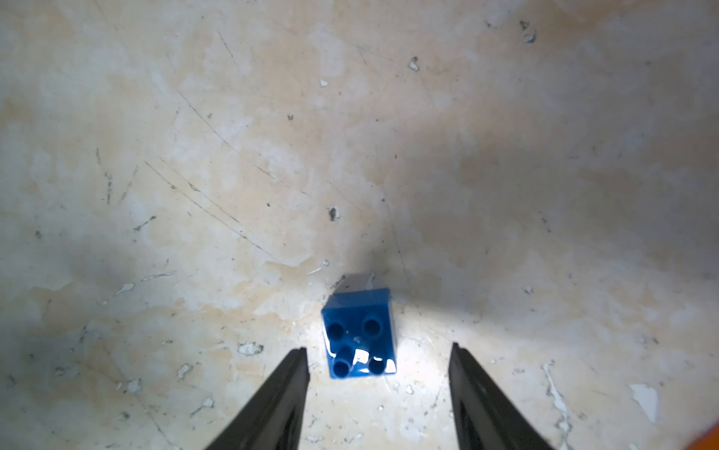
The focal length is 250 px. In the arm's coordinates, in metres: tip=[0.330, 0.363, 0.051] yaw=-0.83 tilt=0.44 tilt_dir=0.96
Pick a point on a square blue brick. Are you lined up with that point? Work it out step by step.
Square blue brick: pixel (355, 313)
Where the gripper would land: (374, 342)
Offset right in the image ≈ -0.008 m
Offset up in the image ≈ 0.012 m
Image right, in the arm's axes = (cos(yaw), sin(yaw)) = (cos(-0.83), sin(-0.83)) = (0.675, -0.738)
Image up, in the arm's axes = (-sin(yaw), cos(yaw)) = (0.738, 0.675)
Move = offset right × image right + offset up × image up = -0.008 × (0.675, -0.738) + 0.012 × (0.738, 0.675) = (0.003, 0.014) m
New position = tip + move = (0.330, 0.363) + (0.003, 0.014) = (0.333, 0.377) m
Length of the move = √(0.003² + 0.014²) = 0.014 m
Lined up (within 0.02 m)? 0.014 < 0.02, so yes
